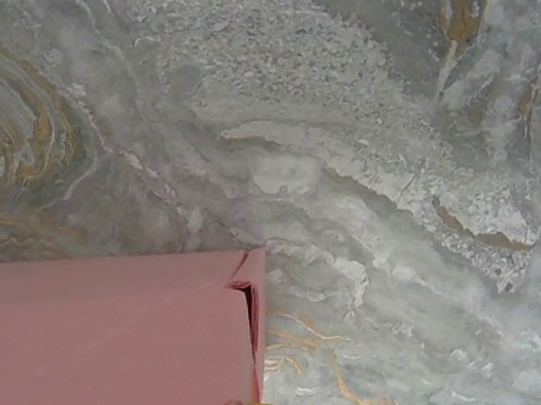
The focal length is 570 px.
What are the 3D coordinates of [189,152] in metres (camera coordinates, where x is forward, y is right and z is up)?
(0.208, -0.030, 0.019)

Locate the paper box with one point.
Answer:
(15, 346)

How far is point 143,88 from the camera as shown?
0.681 feet

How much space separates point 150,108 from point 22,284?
78mm

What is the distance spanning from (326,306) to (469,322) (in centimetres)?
5.3

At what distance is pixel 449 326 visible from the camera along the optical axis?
0.211 metres

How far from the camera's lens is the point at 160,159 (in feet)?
0.683

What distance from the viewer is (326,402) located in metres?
0.211

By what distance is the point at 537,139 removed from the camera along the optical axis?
0.688ft

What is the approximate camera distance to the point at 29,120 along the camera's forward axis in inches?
8.16

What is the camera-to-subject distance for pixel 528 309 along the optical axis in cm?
21.1

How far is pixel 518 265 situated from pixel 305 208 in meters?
0.081

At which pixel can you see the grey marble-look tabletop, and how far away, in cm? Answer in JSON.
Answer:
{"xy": [417, 94], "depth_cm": 20.9}

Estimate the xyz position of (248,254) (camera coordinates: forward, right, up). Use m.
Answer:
(0.202, -0.008, -0.019)

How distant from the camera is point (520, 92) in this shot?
0.687 ft

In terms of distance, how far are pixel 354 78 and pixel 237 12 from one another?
1.93 inches
